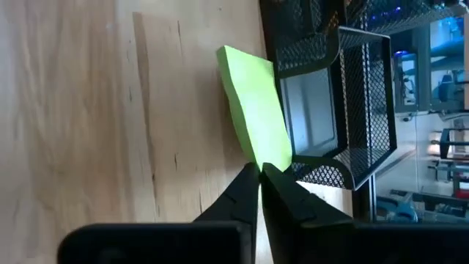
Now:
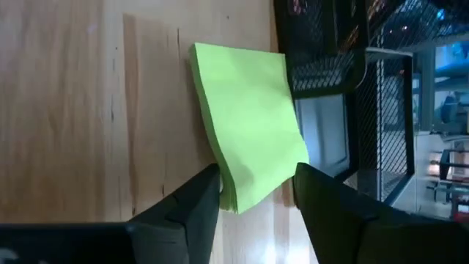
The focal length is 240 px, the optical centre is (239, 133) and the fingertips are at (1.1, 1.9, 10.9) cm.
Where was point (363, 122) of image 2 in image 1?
[350, 102]
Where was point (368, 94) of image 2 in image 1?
[355, 76]
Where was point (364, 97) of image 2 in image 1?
[352, 79]
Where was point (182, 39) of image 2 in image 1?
[182, 30]
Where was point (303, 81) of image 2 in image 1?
[287, 63]
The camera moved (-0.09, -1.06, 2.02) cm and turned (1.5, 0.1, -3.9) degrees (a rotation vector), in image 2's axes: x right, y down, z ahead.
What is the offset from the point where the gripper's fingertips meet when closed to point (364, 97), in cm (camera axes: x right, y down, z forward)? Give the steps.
In image 1: (352, 79)
Lens distortion: small
Corrected for the turn = (352, 79) rotated by (-1.5, -0.1, 3.9) degrees = (354, 93)
Shift in x = 354 - 364 = -10 px
Pixels from centre = 354 - 239 = 115 px
Depth = (focal length * move right - pixels from centre * move ahead) / shift = (240 * (-0.09) - 115 * 2.02) / (-10) = (-21.6 - 232.3) / (-10) = -253.9 / (-10) = 25.4 cm
Right of the camera = (x - centre x) * depth / focal length = (364 - 239) * 25.4 / 240 = 13.2 cm
Down from the camera = (y - centre y) * depth / focal length = (97 - 133) * 25.4 / 240 = -3.8 cm
From the fingertips = (right, down, depth) - fingertips = (13.2, -3.8, 25.4) - (1.1, 1.9, 10.9) = (12.1, -5.7, 14.5) cm
Would closing now pinch that exact spot? no
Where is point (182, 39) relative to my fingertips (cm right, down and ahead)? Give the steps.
In image 1: (182, 30)
Lens distortion: small
Corrected for the turn = (182, 30) rotated by (-1.5, -0.1, 3.9) degrees = (189, 34)
Shift in x = 189 - 182 = 7 px, too small to triangulate
Depth by eye ≈ 11.4 cm
Right of the camera = (x - centre x) * depth / focal length = (182 - 239) * 11.4 / 240 = -2.7 cm
Down from the camera = (y - centre y) * depth / focal length = (39 - 133) * 11.4 / 240 = -4.5 cm
From the fingertips = (right, down, depth) - fingertips = (-2.7, -4.5, 11.4) - (1.1, 1.9, 10.9) = (-3.8, -6.4, 0.5) cm
Would closing now pinch that exact spot? no
